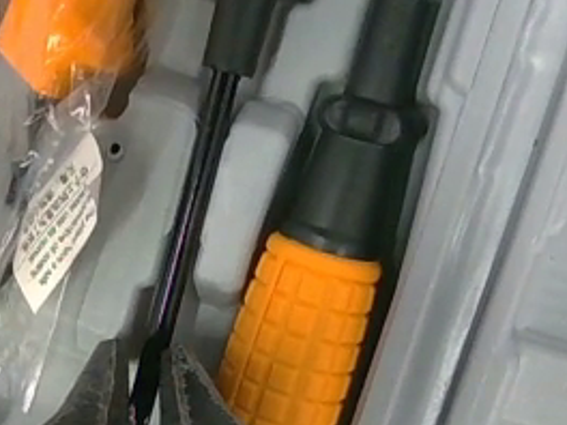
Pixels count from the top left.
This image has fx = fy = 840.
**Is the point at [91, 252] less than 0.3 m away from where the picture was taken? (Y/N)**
Y.

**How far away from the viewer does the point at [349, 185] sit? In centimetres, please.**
13.7

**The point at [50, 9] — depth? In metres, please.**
0.138

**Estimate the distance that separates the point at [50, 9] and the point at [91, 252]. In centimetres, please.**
4.3

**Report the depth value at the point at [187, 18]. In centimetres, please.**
14.8

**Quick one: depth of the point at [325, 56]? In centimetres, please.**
14.3

